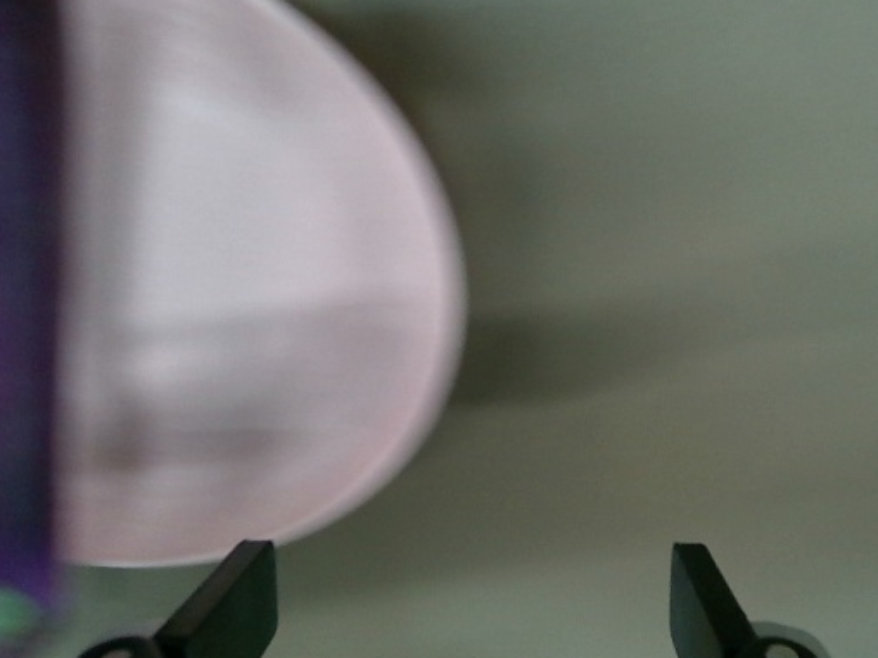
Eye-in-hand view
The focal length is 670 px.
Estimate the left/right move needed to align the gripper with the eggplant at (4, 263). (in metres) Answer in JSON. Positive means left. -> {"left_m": 0.119}
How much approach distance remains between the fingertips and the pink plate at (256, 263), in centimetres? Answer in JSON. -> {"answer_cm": 4.9}
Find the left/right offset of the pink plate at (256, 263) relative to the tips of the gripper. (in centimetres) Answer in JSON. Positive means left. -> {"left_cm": 7.1}
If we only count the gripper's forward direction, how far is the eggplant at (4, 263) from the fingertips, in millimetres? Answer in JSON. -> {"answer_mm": 8}
